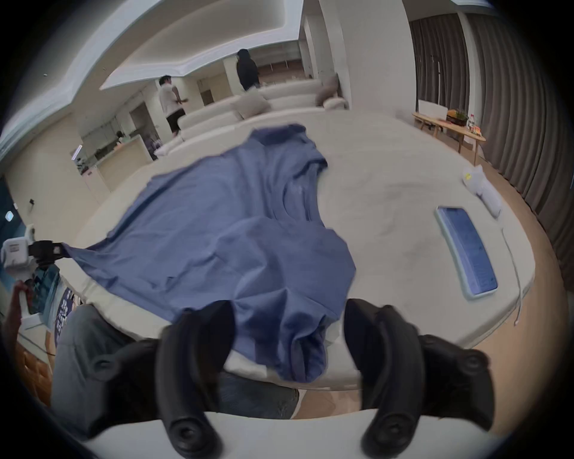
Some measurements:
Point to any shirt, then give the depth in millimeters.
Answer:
(217, 224), 247 millimetres
